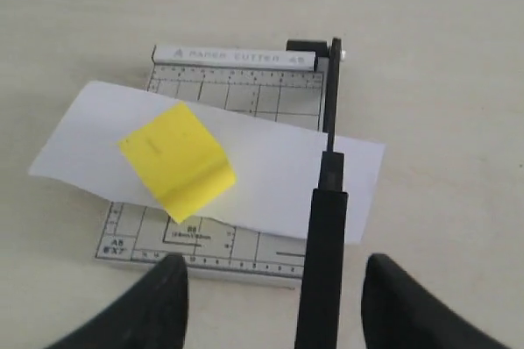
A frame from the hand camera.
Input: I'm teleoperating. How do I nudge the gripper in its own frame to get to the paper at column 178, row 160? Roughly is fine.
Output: It's 7 cm left, 3 cm down and 21 cm forward in the gripper's frame.
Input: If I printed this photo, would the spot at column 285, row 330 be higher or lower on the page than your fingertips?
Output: In the photo, the spot at column 285, row 330 appears lower than the fingertips.
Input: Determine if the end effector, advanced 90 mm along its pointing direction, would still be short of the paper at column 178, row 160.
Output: yes
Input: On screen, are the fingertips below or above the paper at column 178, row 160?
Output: In the image, the fingertips are below the paper at column 178, row 160.
